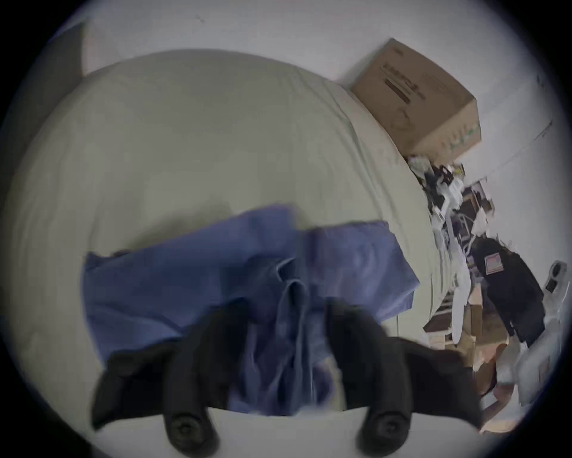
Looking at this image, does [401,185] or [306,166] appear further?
[401,185]

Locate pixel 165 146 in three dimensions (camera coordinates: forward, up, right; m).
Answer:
(0.180, 0.117, -0.170)

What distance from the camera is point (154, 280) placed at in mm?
112

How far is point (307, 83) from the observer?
485 millimetres

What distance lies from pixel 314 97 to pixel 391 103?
19.32 inches

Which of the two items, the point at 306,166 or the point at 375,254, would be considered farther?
the point at 306,166

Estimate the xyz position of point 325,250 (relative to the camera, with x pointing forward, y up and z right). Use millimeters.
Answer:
(204, -26, 49)

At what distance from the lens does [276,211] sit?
200mm

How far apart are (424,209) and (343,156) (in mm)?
418

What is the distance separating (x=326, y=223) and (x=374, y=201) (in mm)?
159

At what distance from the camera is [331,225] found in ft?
0.803

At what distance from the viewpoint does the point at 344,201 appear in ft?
0.917

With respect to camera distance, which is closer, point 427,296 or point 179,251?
point 179,251

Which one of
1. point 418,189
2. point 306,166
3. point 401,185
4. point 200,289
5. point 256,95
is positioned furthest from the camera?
point 418,189

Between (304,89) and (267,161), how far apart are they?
43.1 cm

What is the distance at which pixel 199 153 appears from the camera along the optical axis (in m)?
0.199

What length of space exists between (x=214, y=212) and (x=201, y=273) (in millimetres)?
75

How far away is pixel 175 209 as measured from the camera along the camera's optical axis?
6.35 inches

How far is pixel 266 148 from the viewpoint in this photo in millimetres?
250

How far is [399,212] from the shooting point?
362 mm

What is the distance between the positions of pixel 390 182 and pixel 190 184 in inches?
18.50

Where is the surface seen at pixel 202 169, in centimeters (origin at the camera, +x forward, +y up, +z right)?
(19.2, 7.8, -10.8)

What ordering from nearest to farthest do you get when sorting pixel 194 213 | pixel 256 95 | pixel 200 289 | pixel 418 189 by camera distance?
pixel 200 289 < pixel 194 213 < pixel 256 95 < pixel 418 189
